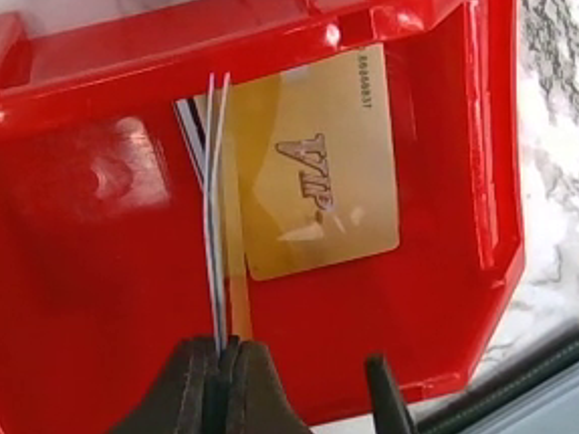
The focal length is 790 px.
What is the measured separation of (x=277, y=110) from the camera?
249mm

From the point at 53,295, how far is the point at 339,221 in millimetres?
108

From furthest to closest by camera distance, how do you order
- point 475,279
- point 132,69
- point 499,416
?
point 499,416 > point 475,279 > point 132,69

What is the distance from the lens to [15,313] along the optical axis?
0.812 ft

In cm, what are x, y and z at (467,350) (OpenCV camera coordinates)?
(5.4, 4.1, 24.3)

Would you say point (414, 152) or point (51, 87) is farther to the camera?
point (414, 152)

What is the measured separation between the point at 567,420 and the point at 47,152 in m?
0.25

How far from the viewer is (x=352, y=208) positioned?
0.892ft

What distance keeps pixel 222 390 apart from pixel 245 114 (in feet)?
0.48

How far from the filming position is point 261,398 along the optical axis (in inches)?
4.28

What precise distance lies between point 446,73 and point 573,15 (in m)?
0.06

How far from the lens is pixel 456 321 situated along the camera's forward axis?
25.2cm

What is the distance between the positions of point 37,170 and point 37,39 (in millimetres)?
44

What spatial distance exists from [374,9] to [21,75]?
0.300 feet

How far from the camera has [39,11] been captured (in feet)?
0.78

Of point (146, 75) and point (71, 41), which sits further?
point (71, 41)

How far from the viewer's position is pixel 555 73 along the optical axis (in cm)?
27.8

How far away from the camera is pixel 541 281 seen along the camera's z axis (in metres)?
0.32

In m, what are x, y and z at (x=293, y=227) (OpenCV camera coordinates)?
(0.001, 0.004, 0.271)

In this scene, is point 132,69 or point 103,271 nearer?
point 132,69

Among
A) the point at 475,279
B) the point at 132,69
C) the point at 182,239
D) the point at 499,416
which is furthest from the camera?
the point at 499,416

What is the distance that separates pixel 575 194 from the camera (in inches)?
12.03

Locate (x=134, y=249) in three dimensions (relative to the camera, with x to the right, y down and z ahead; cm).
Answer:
(-5.6, 1.2, 28.3)
